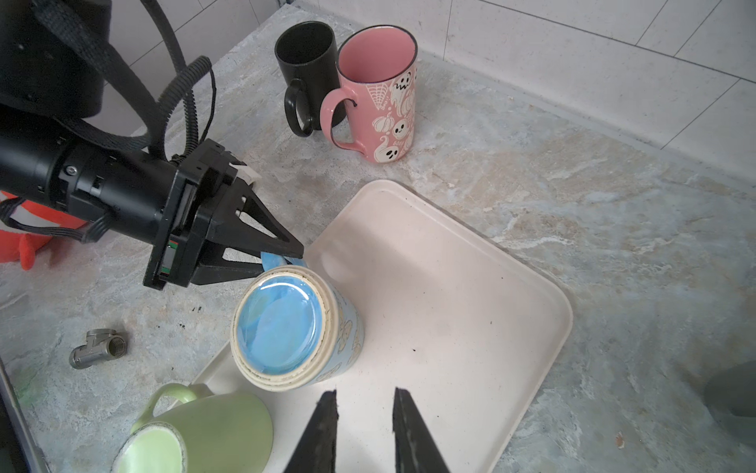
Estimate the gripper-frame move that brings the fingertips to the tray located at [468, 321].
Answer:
right: 11.4 centimeters, down: 9.8 centimeters and forward: 15.9 centimeters
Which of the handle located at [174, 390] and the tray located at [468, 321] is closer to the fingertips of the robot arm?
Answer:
the tray
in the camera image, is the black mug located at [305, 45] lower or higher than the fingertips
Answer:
higher
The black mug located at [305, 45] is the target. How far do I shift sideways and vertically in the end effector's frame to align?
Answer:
left: 7.7 centimeters and up: 16.6 centimeters
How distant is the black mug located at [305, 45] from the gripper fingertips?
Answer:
about 43.3 centimeters
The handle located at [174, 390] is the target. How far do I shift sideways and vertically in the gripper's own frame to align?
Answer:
left: 18.8 centimeters and down: 14.4 centimeters
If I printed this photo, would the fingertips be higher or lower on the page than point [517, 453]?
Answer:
higher
